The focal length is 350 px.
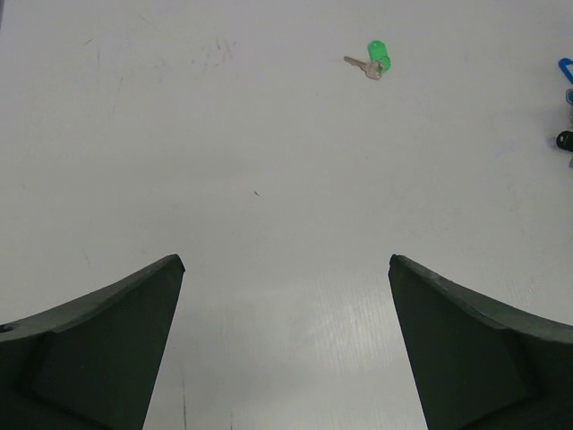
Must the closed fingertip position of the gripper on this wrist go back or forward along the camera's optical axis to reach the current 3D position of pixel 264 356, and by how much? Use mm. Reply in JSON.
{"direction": "forward", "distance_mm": 184}

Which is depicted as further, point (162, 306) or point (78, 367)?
point (162, 306)

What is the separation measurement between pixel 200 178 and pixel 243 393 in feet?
0.724

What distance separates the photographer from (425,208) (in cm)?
39.2

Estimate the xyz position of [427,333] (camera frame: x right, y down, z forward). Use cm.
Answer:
(4.3, 3.5, 10.9)

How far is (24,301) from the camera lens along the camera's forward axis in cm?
33.3

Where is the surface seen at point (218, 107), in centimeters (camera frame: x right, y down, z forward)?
(-8.3, -13.2, 41.0)

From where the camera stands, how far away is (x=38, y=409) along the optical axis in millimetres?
67

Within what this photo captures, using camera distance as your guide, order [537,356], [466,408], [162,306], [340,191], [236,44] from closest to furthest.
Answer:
[537,356] → [466,408] → [162,306] → [340,191] → [236,44]

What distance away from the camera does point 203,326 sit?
338 mm

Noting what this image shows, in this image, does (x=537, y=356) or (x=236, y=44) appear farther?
(x=236, y=44)

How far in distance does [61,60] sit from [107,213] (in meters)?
0.207

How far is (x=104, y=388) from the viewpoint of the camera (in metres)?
0.087

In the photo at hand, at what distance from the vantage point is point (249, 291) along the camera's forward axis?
35.1 cm

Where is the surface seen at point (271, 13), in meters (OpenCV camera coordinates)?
(-0.022, -0.270, 0.456)

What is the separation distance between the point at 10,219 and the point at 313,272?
0.315m

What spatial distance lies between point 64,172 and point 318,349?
32.4 centimetres

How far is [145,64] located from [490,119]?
0.429 metres

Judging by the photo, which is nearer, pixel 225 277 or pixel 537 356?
pixel 537 356

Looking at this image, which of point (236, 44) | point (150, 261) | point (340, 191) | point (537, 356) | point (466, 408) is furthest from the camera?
point (236, 44)

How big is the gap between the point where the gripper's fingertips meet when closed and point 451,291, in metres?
0.069

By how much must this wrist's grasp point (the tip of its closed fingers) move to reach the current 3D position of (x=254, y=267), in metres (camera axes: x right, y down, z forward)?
(-0.033, 0.030, 0.209)

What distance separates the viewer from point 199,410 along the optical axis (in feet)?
1.038

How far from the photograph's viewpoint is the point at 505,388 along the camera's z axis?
0.070 metres

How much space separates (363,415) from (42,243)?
357mm

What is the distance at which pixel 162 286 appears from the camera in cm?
12.6

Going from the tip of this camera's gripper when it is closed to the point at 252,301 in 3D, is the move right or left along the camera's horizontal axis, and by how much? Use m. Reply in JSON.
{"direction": "left", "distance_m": 0.035}
